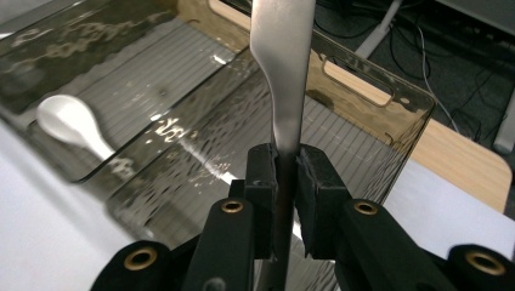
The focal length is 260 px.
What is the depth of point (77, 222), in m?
0.24
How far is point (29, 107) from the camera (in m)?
0.30
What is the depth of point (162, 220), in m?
0.25
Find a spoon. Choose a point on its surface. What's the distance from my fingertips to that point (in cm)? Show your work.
Where the fingertips would meet: pixel (277, 165), depth ≈ 11.2 cm
Spoon: pixel (64, 117), depth ≈ 27.8 cm
Ahead = object depth - fingertip depth = 27.8 - 11.2 = 16.6 cm
Right of the fingertips ≈ -21.3 cm
Down from the fingertips ≈ -3.9 cm
Total distance = √(ahead² + right² + down²) = √(16.6² + (-21.3)² + (-3.9)²) = 27.3 cm
